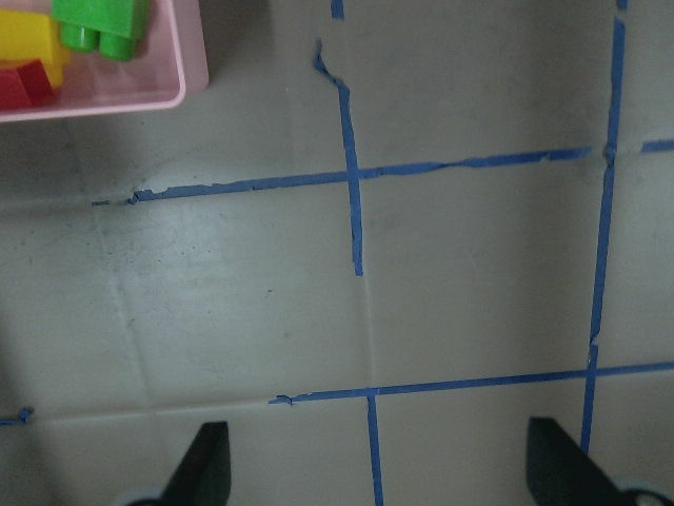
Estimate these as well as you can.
Tell me whether the red block seen at <24, 83> is above or below the gripper axis in the wrist view, and how far. Use inches. Roughly is fine. Answer: 6 in up.
Tell me whether the green block seen at <108, 25> is above or below the gripper axis in the wrist view, and how far. Use inches. Roughly is fine. Answer: 8 in up.
Tell me whether the yellow block seen at <28, 34> is above or below the gripper axis in the wrist view, and how far. Use inches. Roughly is fine. Answer: 8 in up.
how much further forward from the fingertips to the yellow block seen at <28, 34>
Use inches. Roughly is fine. Answer: Approximately 10 in.
Which way is the green block seen at <108, 25>, left or right of the gripper jaws? Answer: Left.
